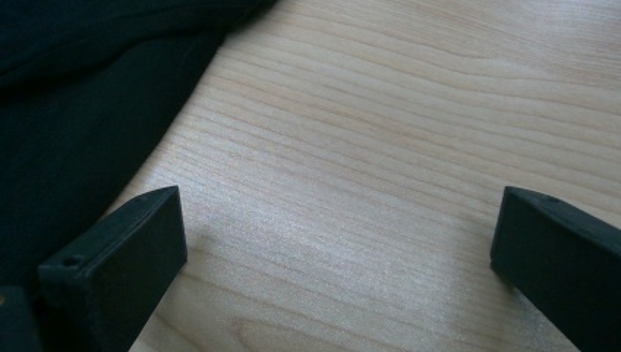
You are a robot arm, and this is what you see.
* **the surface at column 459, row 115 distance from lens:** 4.7 in
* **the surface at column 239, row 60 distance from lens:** 5.3 in
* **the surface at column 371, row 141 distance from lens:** 4.5 in
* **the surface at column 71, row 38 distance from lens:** 4.8 in
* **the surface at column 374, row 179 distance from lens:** 4.2 in
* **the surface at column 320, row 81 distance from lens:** 5.0 in
